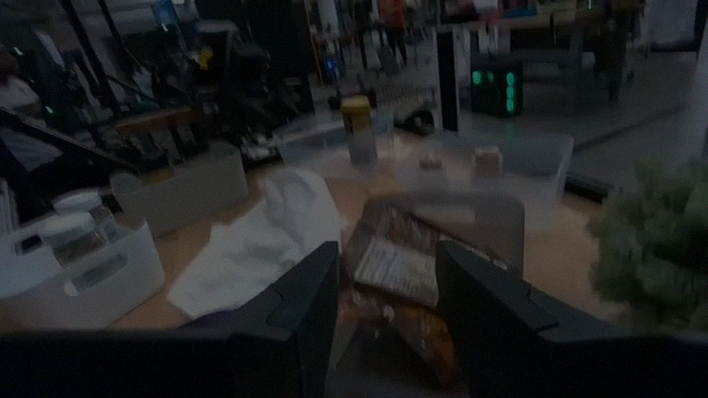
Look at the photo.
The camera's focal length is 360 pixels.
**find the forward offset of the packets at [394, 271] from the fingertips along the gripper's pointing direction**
0.141 meters more.

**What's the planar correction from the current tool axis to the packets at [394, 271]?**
0.021 meters to the right and 0.092 meters down to line up with the packets at [394, 271].

